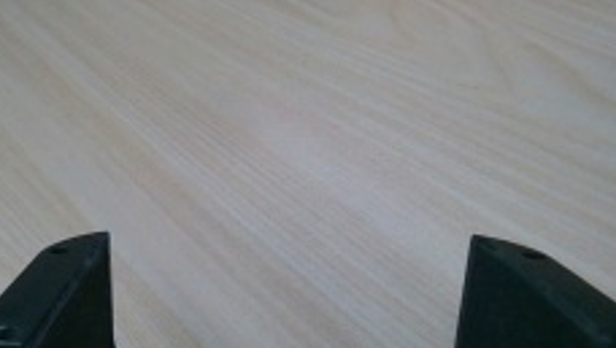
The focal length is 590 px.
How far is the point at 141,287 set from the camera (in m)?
0.156

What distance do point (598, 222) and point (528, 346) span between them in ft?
0.304

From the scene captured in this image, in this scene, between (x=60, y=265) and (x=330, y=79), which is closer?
(x=60, y=265)

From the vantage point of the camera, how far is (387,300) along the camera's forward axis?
150 millimetres

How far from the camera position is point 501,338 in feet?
0.297

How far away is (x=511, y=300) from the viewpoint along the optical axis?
0.287ft

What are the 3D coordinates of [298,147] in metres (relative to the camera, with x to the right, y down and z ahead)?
(-0.004, -0.008, 0.188)

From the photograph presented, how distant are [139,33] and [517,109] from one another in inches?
5.69

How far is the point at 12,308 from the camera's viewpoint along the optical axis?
0.069 metres

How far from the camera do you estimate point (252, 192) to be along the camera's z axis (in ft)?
0.580

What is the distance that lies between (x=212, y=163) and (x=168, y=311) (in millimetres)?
54

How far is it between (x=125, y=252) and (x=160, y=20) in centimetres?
11.6

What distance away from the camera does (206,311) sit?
15.0cm

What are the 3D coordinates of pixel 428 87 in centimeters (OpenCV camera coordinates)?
(3.8, -2.8, 20.3)

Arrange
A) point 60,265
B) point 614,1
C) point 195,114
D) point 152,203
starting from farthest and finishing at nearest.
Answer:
point 614,1 → point 195,114 → point 152,203 → point 60,265

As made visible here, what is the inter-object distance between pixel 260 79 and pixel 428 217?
0.081 m

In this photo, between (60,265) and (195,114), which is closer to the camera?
(60,265)

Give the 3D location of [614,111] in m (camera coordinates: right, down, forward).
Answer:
(0.090, -0.018, 0.190)

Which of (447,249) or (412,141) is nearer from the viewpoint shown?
(447,249)

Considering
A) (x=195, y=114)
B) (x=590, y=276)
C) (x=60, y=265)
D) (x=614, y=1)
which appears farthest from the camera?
(x=614, y=1)

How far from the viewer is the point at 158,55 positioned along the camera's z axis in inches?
8.92

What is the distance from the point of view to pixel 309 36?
0.743 ft

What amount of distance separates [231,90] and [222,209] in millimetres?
54
